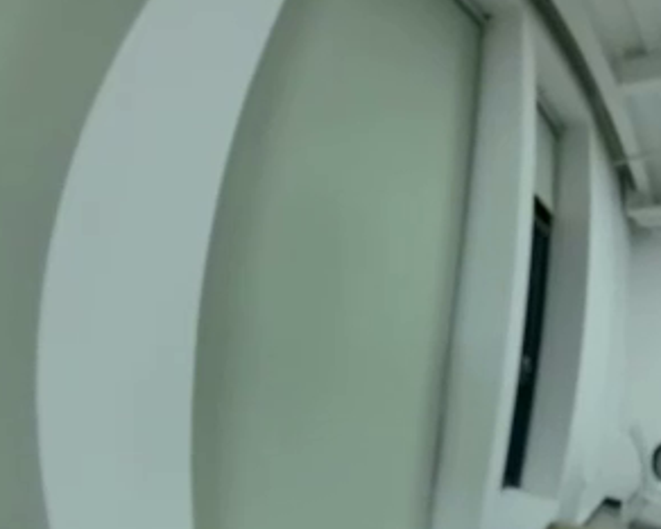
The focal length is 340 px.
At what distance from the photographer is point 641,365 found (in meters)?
1.965

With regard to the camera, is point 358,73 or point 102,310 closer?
point 102,310

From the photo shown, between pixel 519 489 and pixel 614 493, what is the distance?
1.529 m

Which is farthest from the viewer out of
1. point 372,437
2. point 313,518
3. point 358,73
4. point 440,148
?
point 440,148

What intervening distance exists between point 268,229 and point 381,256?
31.2 cm

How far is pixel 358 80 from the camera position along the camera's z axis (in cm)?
93.2

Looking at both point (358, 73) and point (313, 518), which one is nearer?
point (313, 518)

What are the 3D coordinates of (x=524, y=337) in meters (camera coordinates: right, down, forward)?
(0.973, 0.329, 1.517)

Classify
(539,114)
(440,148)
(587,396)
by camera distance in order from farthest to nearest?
(539,114) > (587,396) > (440,148)

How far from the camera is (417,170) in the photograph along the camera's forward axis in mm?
1024

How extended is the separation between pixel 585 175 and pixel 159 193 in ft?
6.512

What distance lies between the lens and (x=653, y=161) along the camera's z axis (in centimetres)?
203.0

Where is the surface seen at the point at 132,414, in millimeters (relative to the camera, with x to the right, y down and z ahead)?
(-268, 176, 401)

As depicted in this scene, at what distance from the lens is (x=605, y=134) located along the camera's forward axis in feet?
6.368

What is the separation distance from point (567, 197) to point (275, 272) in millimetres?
1704

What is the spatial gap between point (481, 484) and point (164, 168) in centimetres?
106.9

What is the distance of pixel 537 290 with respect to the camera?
1583 mm

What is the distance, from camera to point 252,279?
70.8 cm

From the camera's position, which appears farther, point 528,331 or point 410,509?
point 528,331

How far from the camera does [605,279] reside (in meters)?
1.664

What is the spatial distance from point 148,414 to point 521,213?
109.5 cm

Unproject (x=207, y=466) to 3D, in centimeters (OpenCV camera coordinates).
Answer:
(-26.0, 37.3, 58.3)

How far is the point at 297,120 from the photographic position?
815mm
